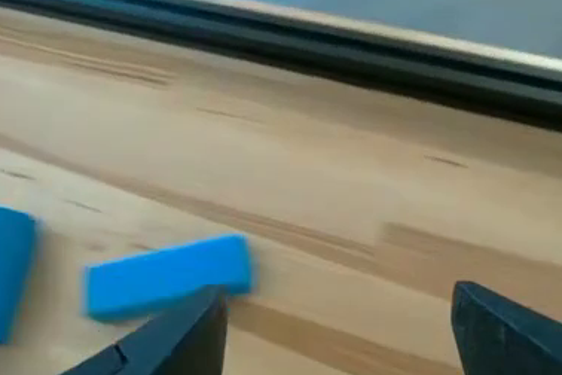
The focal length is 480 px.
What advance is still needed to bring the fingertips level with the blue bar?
About 10.0 centimeters.
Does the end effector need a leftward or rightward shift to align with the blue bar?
Left.
